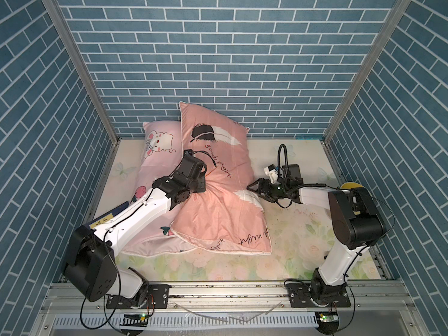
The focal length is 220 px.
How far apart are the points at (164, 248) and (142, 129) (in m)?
0.658
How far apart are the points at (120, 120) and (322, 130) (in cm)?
110.5
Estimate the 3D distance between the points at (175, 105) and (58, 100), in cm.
48.4
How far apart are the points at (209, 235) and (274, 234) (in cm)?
27.2
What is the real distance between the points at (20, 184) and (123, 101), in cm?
57.3
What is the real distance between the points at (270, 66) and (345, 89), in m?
0.392
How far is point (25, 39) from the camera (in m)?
0.674
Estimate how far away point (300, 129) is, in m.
1.232
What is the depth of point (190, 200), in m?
0.773
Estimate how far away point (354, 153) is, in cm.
104.5
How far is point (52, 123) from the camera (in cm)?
78.5
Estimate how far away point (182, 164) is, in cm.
63.4
